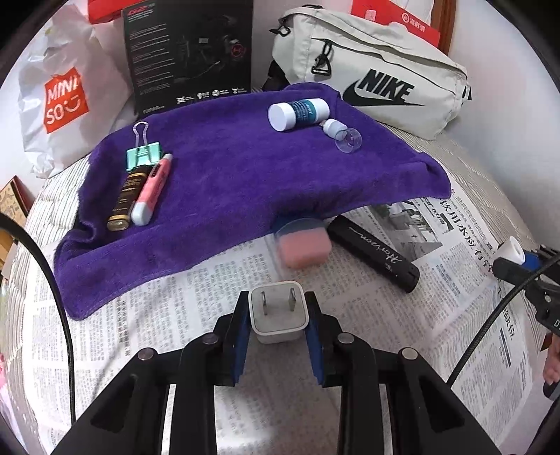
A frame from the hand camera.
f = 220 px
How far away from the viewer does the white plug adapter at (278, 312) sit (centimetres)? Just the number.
9.9
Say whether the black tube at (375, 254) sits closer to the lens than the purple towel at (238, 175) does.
Yes
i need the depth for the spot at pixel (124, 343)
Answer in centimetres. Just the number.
10.6
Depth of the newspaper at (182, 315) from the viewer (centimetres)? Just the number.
12.2
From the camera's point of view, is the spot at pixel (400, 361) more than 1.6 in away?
Yes
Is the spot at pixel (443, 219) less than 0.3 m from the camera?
Yes
